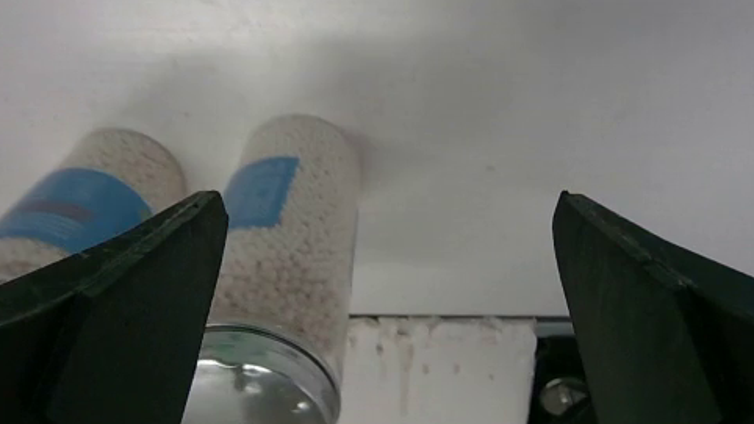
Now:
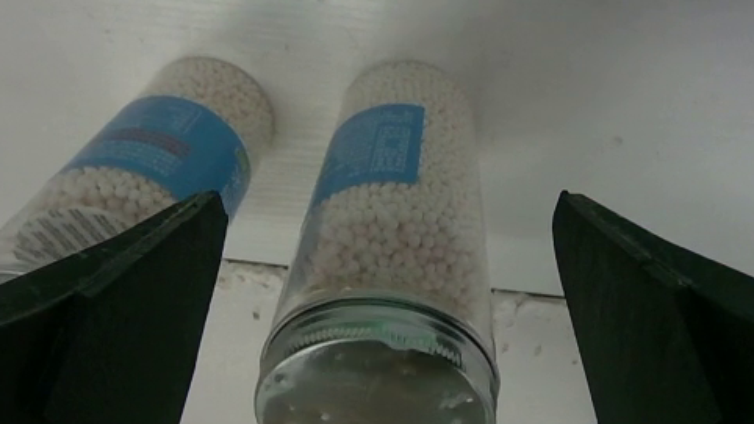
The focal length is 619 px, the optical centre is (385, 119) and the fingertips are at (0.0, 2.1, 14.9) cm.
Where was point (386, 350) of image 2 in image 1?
[233, 371]
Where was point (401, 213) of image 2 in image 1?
[258, 253]
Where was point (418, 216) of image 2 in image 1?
[273, 254]
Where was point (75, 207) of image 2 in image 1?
out of view
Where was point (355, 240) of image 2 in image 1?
[224, 278]
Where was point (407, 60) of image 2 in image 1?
[294, 115]
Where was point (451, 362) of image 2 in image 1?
[292, 381]
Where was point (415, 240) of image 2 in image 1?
[272, 275]
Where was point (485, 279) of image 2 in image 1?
[343, 304]
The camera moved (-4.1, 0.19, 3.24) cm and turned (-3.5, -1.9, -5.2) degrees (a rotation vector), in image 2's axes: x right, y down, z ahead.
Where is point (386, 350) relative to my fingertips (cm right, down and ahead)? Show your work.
Same point in image 1: (233, 371)
Lens distortion: small
Without the rotation = (233, 371) rotated by (3.5, 1.9, 5.2) degrees = (238, 313)
Shift in x = 238 - 386 = -148 px
Pixels from centre = 238 - 385 = -147 px
Depth = (focal length * move right - pixels from centre * move ahead) / shift = (619 * (-4.1) - (-147) * 3.24) / (-148) = (-2537.9 - (-476.28)) / (-148) = -2061.62 / (-148) = 13.9 cm
Right of the camera = (x - centre x) * depth / focal length = (386 - 385) * 13.9 / 619 = 0.0 cm
Down from the camera = (y - centre y) * depth / focal length = (350 - 119) * 13.9 / 619 = 5.2 cm
From the fingertips = (right, down, depth) - fingertips = (0.0, 5.2, 13.9) - (0.0, 2.1, 14.9) = (0.0, 3.1, -1.0) cm
Would the fingertips close on that exact spot? maybe
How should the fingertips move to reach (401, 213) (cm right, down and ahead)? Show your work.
Same point in image 1: (258, 253)
Lens distortion: small
Without the rotation = (258, 253) rotated by (3.5, 1.9, 5.2) degrees = (271, 202)
Shift in x = 271 - 401 = -130 px
Pixels from centre = 271 - 385 = -114 px
Depth = (focal length * move right - pixels from centre * move ahead) / shift = (619 * (-4.1) - (-114) * 3.24) / (-130) = (-2537.9 - (-369.36)) / (-130) = -2168.54 / (-130) = 16.7 cm
Right of the camera = (x - centre x) * depth / focal length = (401 - 385) * 16.7 / 619 = 0.4 cm
Down from the camera = (y - centre y) * depth / focal length = (213 - 119) * 16.7 / 619 = 2.5 cm
From the fingertips = (right, down, depth) - fingertips = (0.4, 2.5, 16.7) - (0.0, 2.1, 14.9) = (0.4, 0.4, 1.8) cm
Would the fingertips close on that exact spot? maybe
